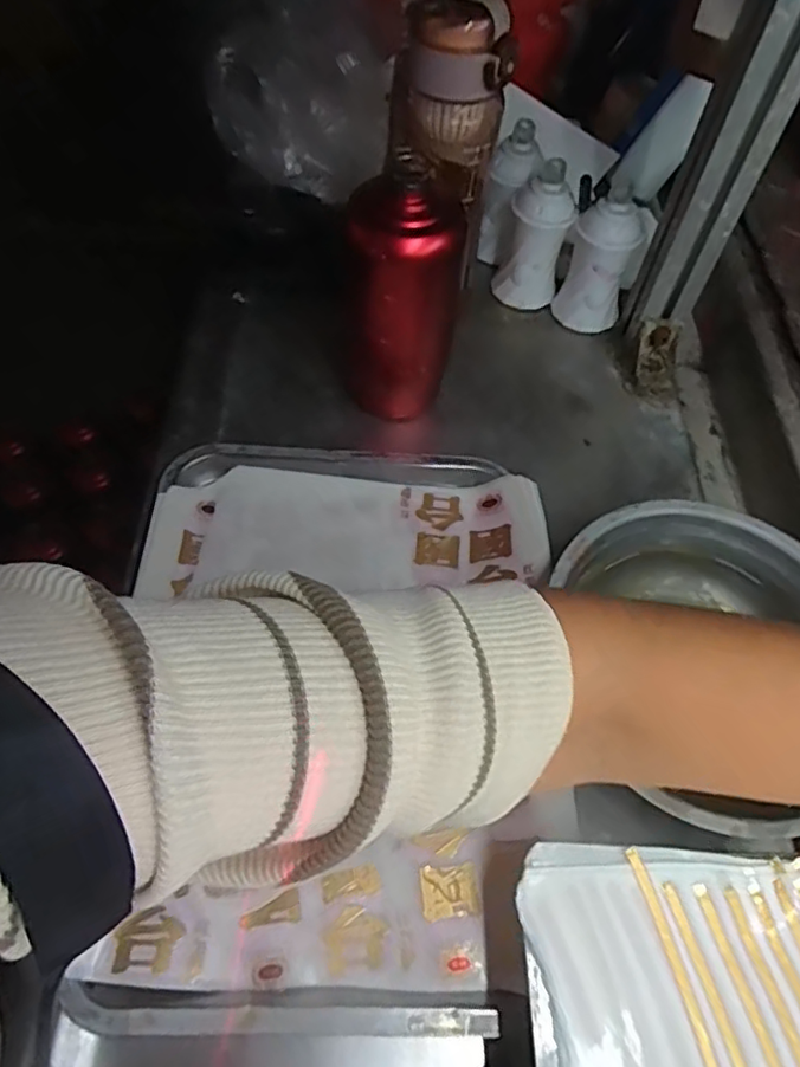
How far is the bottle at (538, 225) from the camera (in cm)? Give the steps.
Edge pixels: (559, 158), (515, 310)
Real size: about 13.7 cm
Size in the image = sqrt((559 - 515)^2 + (310 - 158)^2) = 158 px
Focal length: about 670 px
Depth = focal length * real size / size in the image = 670 * 13.7 / 158 = 58.1 cm
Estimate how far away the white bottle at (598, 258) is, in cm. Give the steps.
Edge pixels: (627, 182), (577, 333)
Real size: about 13.4 cm
Size in the image = sqrt((627 - 577)^2 + (333 - 182)^2) = 159 px
Depth = focal length * real size / size in the image = 670 * 13.4 / 159 = 56.5 cm
